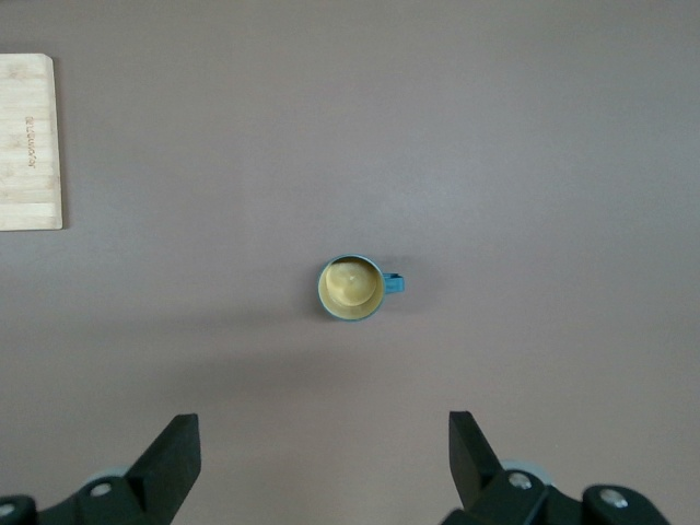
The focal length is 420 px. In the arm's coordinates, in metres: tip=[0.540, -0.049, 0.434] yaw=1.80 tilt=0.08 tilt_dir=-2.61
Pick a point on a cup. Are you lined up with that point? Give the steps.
Cup: pixel (353, 287)
Where the gripper would land: (349, 295)
Error right in the picture ≈ 0.006 m
Error up in the picture ≈ 0.012 m
Picture right, in the arm's axes = (cos(yaw), sin(yaw)) = (cos(1.80), sin(1.80)) = (-0.227, 0.974)
Picture up, in the arm's axes = (-sin(yaw), cos(yaw)) = (-0.974, -0.227)
Move = error right × picture right + error up × picture up = 0.006 × (-0.227, 0.974) + 0.012 × (-0.974, -0.227) = (-0.013, 0.003) m
Goal = tip + move = (0.540, -0.049) + (-0.013, 0.003) = (0.527, -0.046) m
Length of the move = √((-0.013)² + 0.003²) = 0.013 m
Lined up (within 0.02 m)? 0.013 < 0.02, so yes
